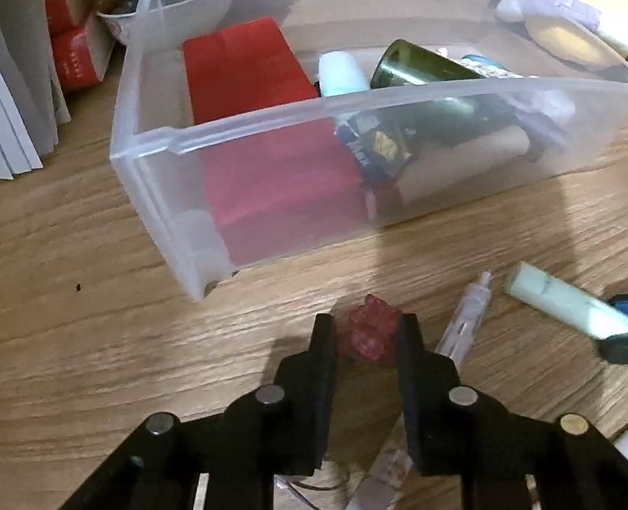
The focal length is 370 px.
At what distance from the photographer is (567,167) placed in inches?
6.89

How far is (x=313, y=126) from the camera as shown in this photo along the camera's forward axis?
0.281ft

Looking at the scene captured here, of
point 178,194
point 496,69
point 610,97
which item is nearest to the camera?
point 178,194

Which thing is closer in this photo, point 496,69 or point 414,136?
point 414,136

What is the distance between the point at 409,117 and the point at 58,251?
0.538 ft

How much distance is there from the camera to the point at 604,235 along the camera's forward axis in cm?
15.9

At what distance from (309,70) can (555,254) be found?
18.5 cm

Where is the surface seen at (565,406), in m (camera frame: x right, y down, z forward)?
(0.099, 0.065, 0.114)

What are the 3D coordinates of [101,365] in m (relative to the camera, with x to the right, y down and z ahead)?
(-0.084, 0.044, 0.122)

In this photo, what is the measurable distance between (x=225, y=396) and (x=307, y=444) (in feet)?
0.191

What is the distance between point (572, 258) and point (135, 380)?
0.670 ft

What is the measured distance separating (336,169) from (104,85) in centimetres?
21.5

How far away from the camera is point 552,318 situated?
13.5 centimetres

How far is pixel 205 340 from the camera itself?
0.130 m

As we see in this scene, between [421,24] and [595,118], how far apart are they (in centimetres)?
15.5

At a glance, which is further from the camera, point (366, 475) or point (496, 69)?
point (496, 69)

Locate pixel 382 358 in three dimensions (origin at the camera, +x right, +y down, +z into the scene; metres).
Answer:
(0.024, 0.038, 0.128)

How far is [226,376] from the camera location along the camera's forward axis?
0.124m

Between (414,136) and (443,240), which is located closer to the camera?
(414,136)

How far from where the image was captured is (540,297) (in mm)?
129

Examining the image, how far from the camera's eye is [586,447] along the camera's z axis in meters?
0.051

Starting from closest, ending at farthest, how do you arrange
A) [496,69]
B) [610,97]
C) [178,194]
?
[178,194], [610,97], [496,69]

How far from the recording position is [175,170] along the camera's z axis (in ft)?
0.263
